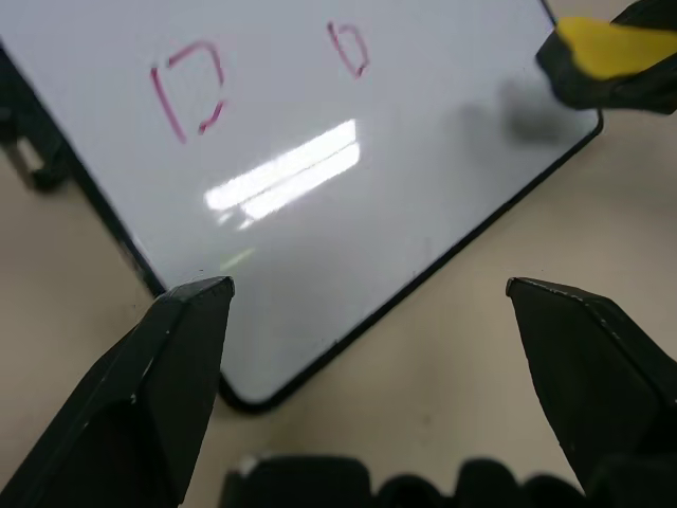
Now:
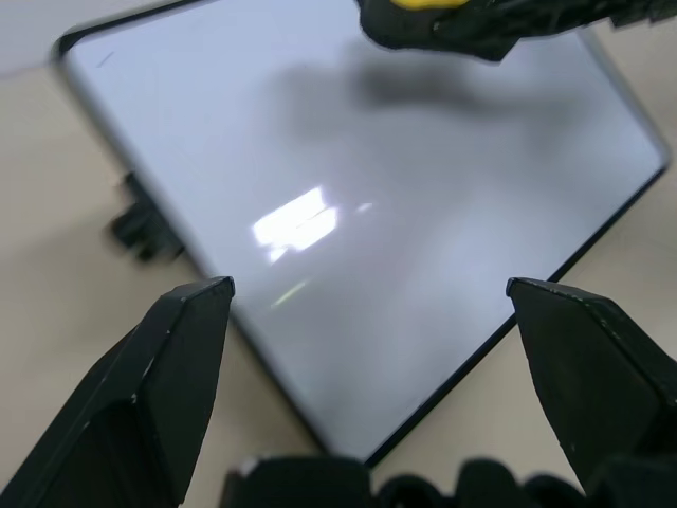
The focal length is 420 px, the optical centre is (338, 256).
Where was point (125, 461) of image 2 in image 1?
on the gripper
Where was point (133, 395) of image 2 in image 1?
on the gripper
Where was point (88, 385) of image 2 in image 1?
on the gripper
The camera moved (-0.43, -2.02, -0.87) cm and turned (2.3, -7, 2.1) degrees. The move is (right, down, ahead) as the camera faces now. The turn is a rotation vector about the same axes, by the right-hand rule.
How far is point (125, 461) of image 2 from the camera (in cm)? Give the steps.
Match in image 1: it moves with the camera, so can't triangulate
Estimated depth ≈ 6.1 cm
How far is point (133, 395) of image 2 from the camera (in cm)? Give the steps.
Match in image 1: it moves with the camera, so can't triangulate
Estimated depth ≈ 5.8 cm
